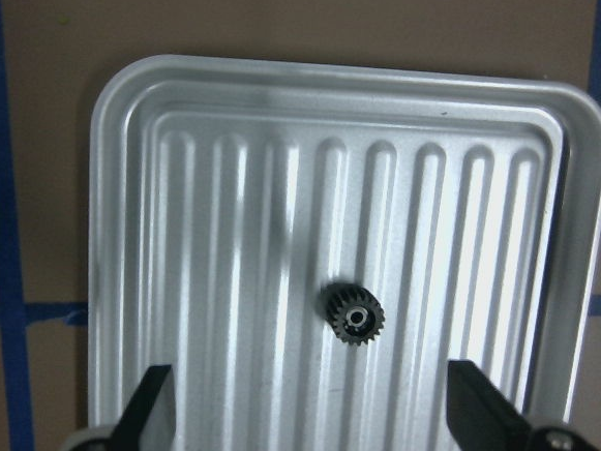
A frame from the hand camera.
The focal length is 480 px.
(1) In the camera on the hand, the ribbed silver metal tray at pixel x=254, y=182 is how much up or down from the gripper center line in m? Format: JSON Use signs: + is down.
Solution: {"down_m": -0.062}
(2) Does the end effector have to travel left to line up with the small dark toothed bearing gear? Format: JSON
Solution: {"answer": false}
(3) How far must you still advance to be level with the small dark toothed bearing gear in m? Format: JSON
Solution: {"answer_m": 0.038}
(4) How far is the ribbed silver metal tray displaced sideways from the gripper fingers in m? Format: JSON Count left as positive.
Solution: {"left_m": 0.019}
